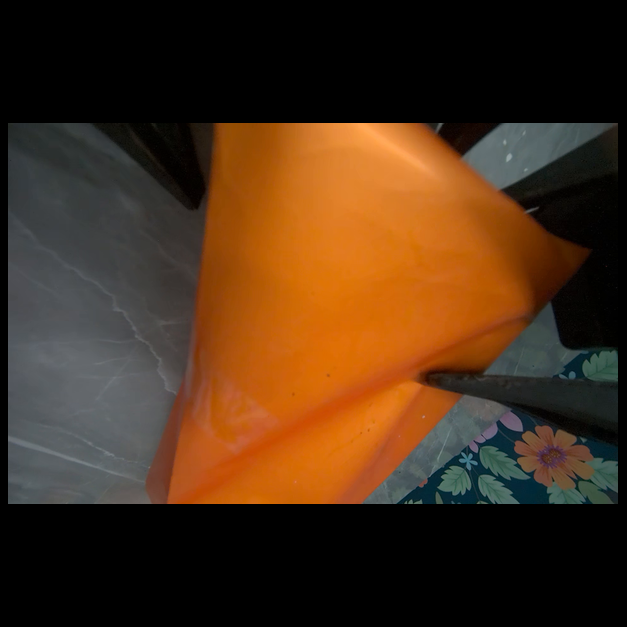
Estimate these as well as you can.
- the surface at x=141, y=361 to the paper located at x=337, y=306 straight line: 132 mm
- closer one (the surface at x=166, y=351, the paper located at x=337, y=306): the paper located at x=337, y=306
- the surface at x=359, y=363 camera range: 75 mm
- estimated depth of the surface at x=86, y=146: 81 mm
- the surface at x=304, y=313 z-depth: 63 mm
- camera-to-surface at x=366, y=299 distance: 64 mm
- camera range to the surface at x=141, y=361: 132 mm
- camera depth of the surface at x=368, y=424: 102 mm
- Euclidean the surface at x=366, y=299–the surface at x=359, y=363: 23 mm
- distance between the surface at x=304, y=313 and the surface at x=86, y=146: 104 mm
